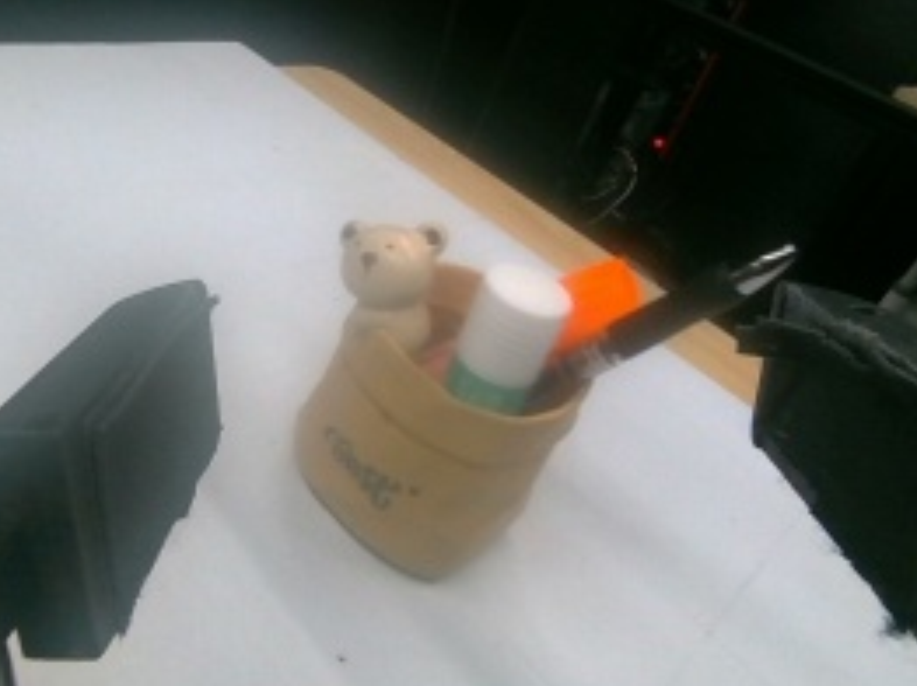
**I'm curious how wide the white-capped glue stick is. (Unit: m)**
0.024 metres

**How long is the white-capped glue stick, as best you can tell? (Unit: m)**
0.041 metres

**What distance separates the tan pouch-shaped holder near (x=418, y=463) from the white-capped glue stick near (x=523, y=302)? (Unit: m)**
0.059 metres

